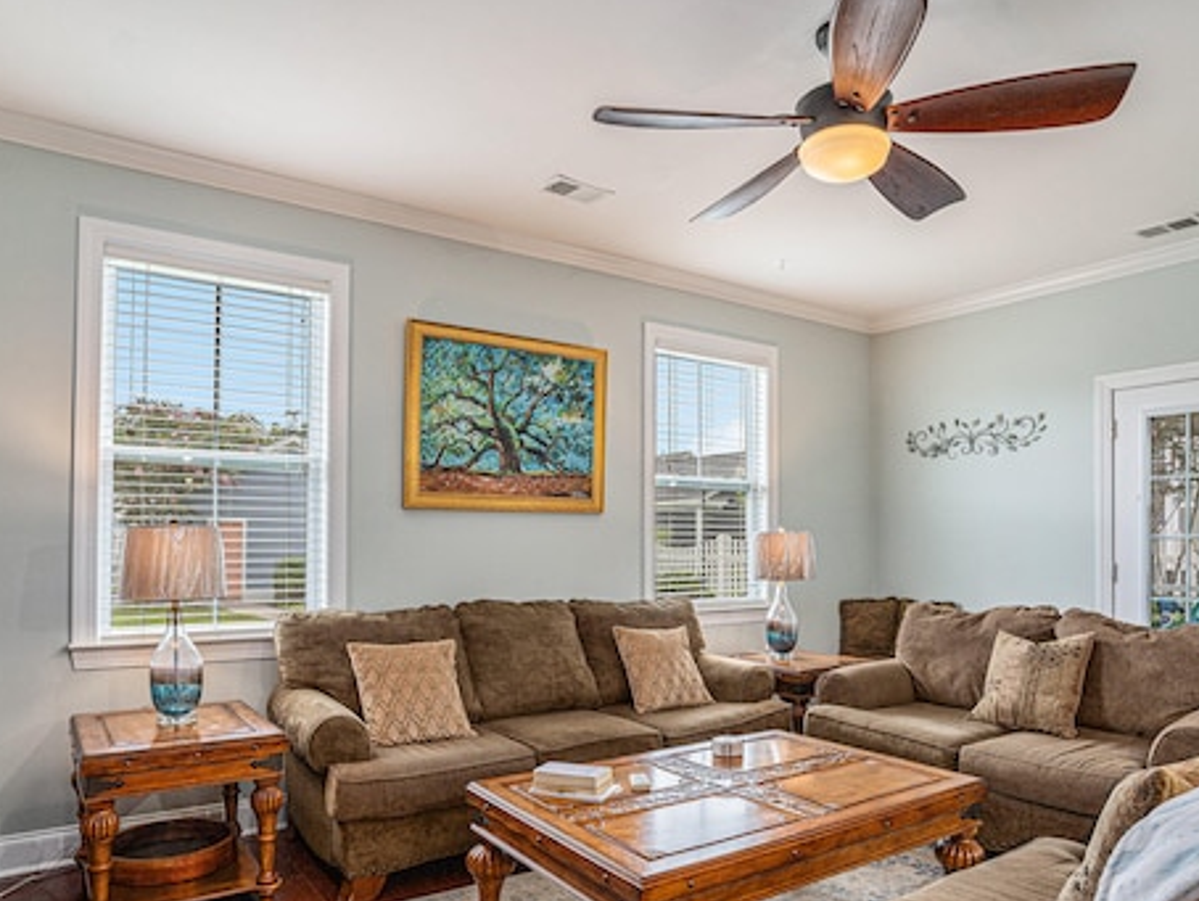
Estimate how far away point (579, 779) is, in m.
2.549
